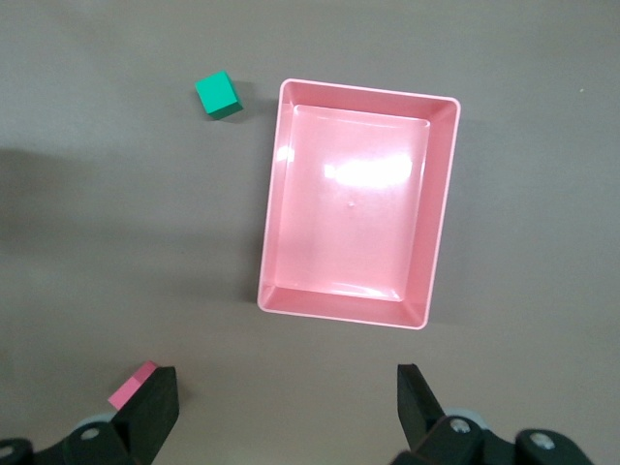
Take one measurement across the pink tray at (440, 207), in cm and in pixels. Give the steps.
Actual size ≈ 32.3 cm
Edges: (343, 320), (371, 89)
Size in the image = √((371 − 343)² + (320 − 89)²) = 233 px
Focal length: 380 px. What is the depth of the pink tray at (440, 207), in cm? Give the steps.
Distance = focal length × actual size ÷ size in the image = 380 × 32.3 ÷ 233 = 52.7 cm
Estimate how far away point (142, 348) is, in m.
0.647
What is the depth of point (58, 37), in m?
0.590
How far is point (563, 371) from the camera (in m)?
0.628
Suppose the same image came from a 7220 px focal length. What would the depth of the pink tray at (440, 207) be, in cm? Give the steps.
Distance = focal length × actual size ÷ size in the image = 7220 × 32.3 ÷ 233 = 1000.9 cm
